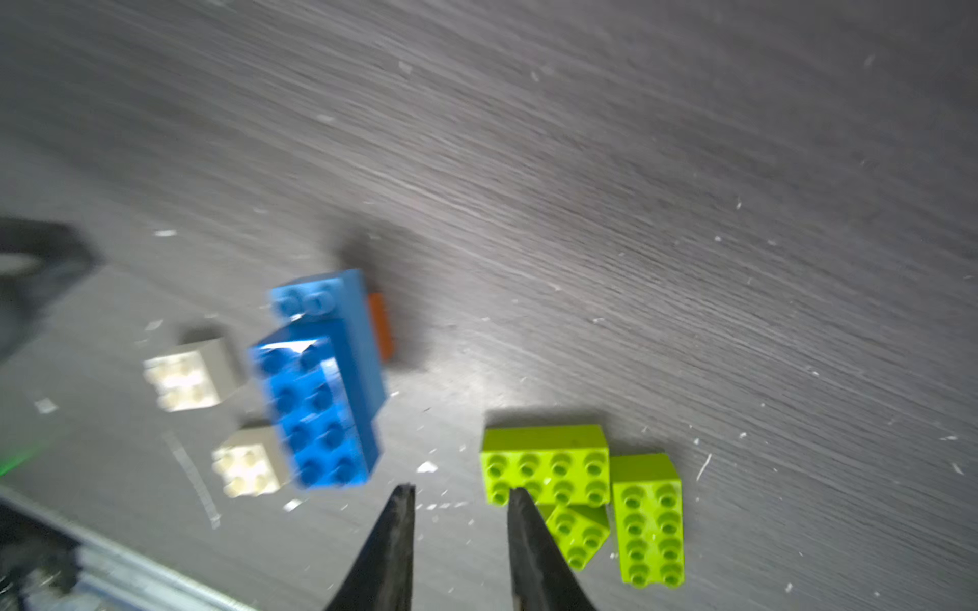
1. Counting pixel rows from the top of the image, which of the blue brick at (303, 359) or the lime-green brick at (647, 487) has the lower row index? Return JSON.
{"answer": "the blue brick"}
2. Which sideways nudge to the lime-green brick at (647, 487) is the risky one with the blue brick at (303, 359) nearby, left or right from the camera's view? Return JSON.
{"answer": "left"}
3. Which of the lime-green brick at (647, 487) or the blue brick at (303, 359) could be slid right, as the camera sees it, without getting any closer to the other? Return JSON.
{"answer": "the lime-green brick"}
